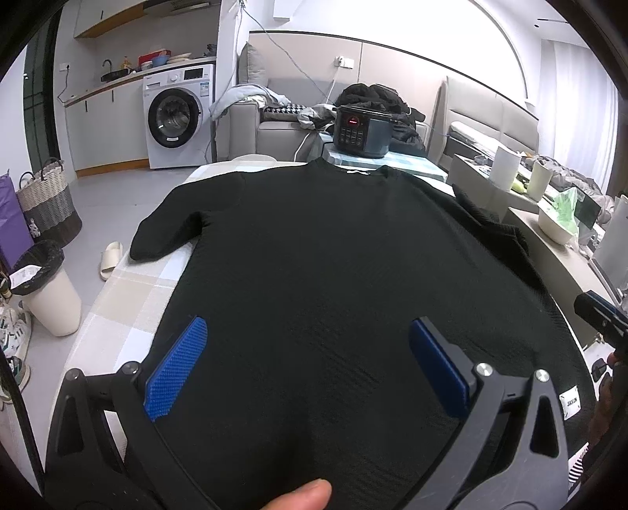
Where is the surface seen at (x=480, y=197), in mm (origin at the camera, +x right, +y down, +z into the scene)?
(586, -184, 674)

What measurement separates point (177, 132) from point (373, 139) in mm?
1871

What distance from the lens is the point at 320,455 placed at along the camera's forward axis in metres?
0.136

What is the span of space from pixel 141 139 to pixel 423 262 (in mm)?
2686

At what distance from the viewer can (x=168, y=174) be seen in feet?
6.785

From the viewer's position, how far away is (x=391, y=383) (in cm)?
18.8

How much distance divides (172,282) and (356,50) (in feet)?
8.884

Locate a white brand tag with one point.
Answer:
(571,400)

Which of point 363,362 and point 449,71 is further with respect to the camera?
point 449,71

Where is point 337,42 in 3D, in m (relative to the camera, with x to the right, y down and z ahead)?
(0.285, -2.120, 1.785)

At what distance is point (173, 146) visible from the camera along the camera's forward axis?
6.170ft

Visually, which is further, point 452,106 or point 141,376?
point 452,106

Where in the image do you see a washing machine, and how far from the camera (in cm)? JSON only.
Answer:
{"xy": [177, 118], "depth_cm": 180.6}

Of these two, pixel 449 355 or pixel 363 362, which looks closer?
pixel 449 355

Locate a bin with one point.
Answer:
(47,290)

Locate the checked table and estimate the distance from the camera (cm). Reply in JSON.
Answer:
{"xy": [130, 298], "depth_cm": 25.6}

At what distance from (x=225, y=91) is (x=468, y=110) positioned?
2.802 metres

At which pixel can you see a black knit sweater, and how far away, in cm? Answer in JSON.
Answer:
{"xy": [334, 267], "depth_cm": 31.3}

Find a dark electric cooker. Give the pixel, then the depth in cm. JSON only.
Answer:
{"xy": [363, 132], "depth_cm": 100.4}

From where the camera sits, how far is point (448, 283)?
0.300m

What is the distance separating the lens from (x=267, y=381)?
7.57 inches

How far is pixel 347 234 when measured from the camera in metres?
0.373

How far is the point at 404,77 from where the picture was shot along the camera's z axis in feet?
6.667
